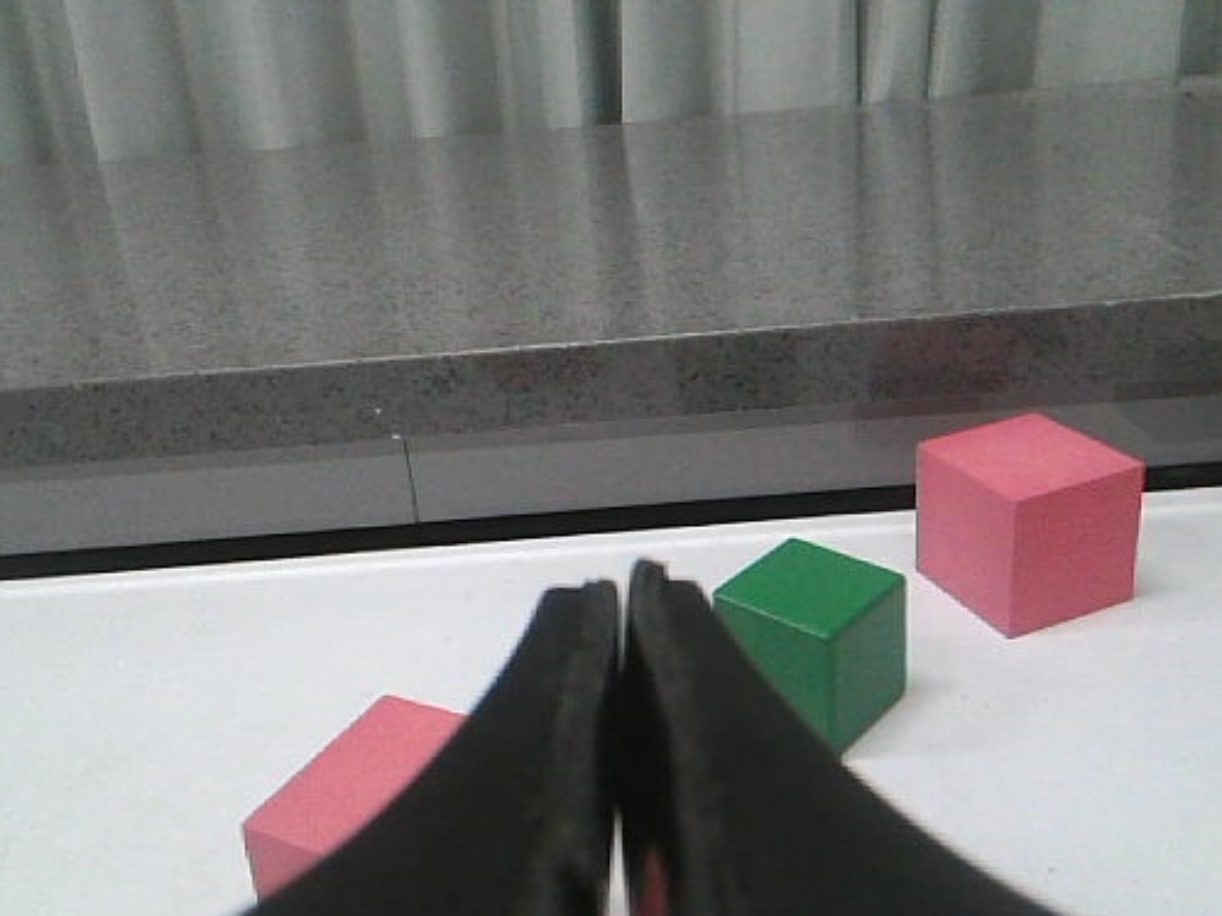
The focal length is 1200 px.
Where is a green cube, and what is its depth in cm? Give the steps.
Pixel: (819, 635)
Opposite edges: (768, 552), (898, 698)
Apparent size = sqrt((898 - 768)^2 + (698 - 552)^2) = 195 px
Physical size: about 6.6 cm
Distance = focal length * physical size / apparent size = 1200 * 6.6 / 195 = 40.6 cm
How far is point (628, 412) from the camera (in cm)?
53.2
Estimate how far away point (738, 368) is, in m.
0.53
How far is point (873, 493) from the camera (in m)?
0.56
